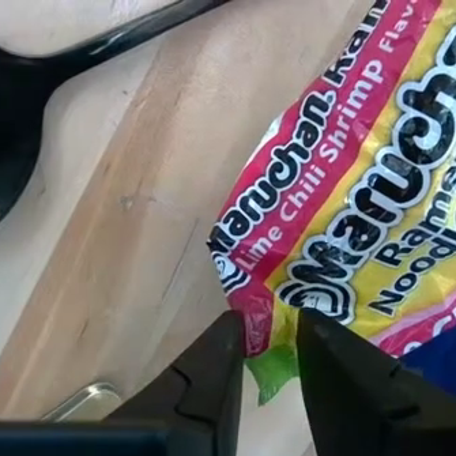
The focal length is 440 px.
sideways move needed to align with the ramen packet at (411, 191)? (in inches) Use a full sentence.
Measured sideways from the fingers, the position of the ramen packet at (411, 191) is 1.2 inches to the right.
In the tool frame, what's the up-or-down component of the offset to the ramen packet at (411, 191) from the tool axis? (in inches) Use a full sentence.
To line the gripper up with the ramen packet at (411, 191) in its own frame, it must move 1.3 inches up.
